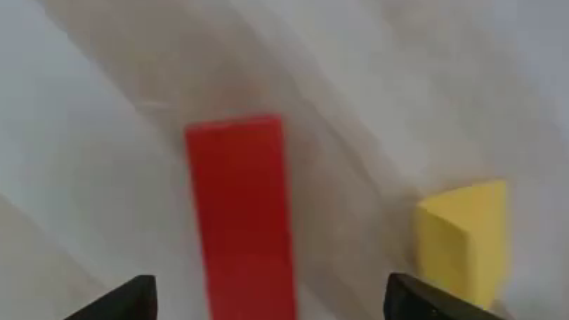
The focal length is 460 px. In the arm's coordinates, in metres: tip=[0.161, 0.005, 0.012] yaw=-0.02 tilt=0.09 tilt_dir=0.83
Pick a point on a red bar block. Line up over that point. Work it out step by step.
Red bar block: pixel (242, 249)
Where the gripper would land: (264, 265)
Offset right in the picture ≈ -0.006 m
Offset up in the picture ≈ 0.006 m
Picture right, in the arm's axes = (cos(yaw), sin(yaw)) = (cos(-0.02), sin(-0.02)) = (1.000, -0.020)
Picture up, in the arm's axes = (-sin(yaw), cos(yaw)) = (0.020, 1.000)
Move = offset right × picture right + offset up × picture up = -0.006 × (1.000, -0.020) + 0.006 × (0.020, 1.000) = (-0.006, 0.006) m
New position = tip + move = (0.161, 0.005) + (-0.006, 0.006) = (0.155, 0.011) m
Distance to move = √((-0.006)² + 0.006²) = 0.008 m
Lined up before the move (within 0.02 m)? 0.008 < 0.02, so yes
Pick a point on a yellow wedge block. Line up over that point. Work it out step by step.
Yellow wedge block: pixel (467, 237)
Where the gripper would land: (264, 265)
Offset right in the picture ≈ 0.057 m
Offset up in the picture ≈ 0.008 m
Picture right, in the arm's axes = (cos(yaw), sin(yaw)) = (cos(-0.02), sin(-0.02)) = (1.000, -0.020)
Picture up, in the arm's axes = (-sin(yaw), cos(yaw)) = (0.020, 1.000)
Move = offset right × picture right + offset up × picture up = 0.057 × (1.000, -0.020) + 0.008 × (0.020, 1.000) = (0.057, 0.007) m
New position = tip + move = (0.161, 0.005) + (0.057, 0.007) = (0.218, 0.012) m
Distance to move = √(0.057² + 0.007²) = 0.057 m
Lined up before the move (within 0.02 m)? 0.057 ≥ 0.02, so no
